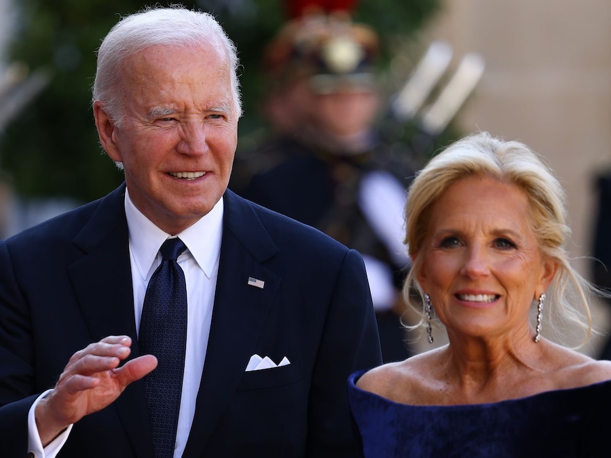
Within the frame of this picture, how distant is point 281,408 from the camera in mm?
6703

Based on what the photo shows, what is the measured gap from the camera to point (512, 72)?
86.8 feet

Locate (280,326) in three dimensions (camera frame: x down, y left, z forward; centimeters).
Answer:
(22, 6, 685)

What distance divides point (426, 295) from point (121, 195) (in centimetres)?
76

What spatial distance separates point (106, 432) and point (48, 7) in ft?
45.8

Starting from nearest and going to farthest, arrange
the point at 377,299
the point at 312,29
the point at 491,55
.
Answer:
the point at 377,299, the point at 312,29, the point at 491,55

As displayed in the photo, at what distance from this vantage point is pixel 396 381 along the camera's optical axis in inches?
279

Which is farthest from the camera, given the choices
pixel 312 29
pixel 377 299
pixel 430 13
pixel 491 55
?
pixel 491 55

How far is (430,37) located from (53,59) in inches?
219

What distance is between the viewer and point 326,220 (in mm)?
15063

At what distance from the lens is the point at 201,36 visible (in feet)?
22.1

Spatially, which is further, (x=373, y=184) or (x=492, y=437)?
(x=373, y=184)

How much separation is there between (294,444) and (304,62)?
32.6 feet

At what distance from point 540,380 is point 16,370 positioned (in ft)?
3.78

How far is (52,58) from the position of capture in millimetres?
20000

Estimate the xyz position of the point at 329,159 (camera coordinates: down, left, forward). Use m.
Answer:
(-0.35, -0.12, 15.34)

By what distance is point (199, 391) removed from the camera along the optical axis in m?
6.60

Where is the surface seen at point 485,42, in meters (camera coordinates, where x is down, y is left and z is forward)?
(-1.60, -1.54, 26.31)

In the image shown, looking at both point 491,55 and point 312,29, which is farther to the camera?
point 491,55

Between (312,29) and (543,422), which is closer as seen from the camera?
(543,422)

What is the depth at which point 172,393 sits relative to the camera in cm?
666

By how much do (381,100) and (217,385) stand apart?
48.7ft

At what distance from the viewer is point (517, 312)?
698 cm
